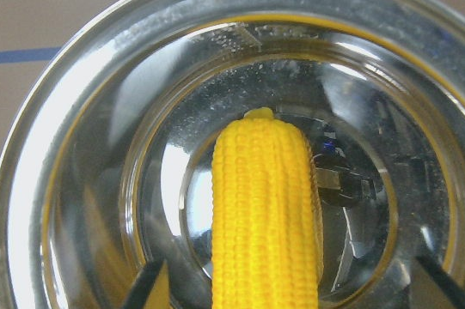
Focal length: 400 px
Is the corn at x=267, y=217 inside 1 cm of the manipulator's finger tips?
no
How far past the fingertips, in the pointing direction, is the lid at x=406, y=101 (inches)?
1.8 in
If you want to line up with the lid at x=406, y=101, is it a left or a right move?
right
